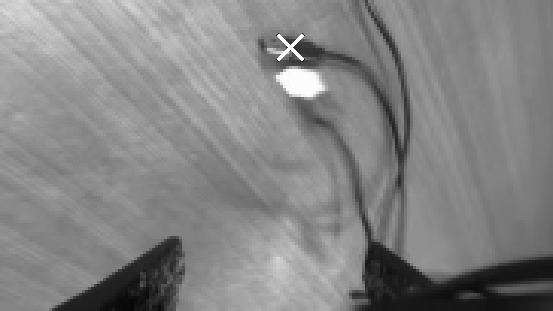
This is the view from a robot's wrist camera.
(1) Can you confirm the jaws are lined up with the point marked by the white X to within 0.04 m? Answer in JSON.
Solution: {"estimate": false}
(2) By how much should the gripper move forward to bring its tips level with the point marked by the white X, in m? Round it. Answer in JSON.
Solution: {"estimate_m": 0.09}
